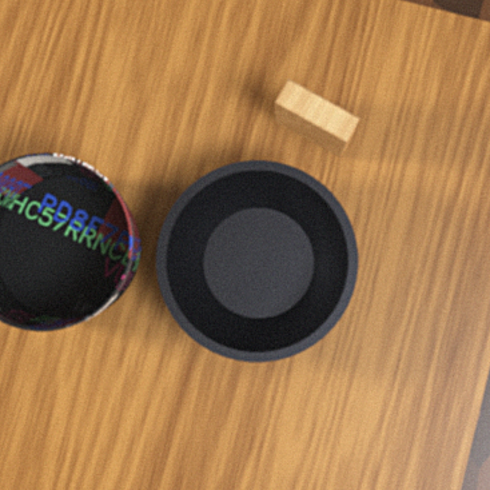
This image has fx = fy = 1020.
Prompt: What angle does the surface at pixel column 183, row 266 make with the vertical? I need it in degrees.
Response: 32 deg

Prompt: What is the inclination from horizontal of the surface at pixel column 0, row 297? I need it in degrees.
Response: 85 deg

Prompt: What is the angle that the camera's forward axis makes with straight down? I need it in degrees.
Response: 4 deg

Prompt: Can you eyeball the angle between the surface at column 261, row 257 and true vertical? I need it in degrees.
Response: 90 deg

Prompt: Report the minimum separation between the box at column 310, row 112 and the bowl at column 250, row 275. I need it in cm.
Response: 2 cm

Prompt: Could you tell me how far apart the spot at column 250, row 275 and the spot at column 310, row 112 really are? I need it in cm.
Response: 9 cm

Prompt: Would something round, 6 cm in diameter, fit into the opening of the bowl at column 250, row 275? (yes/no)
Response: yes

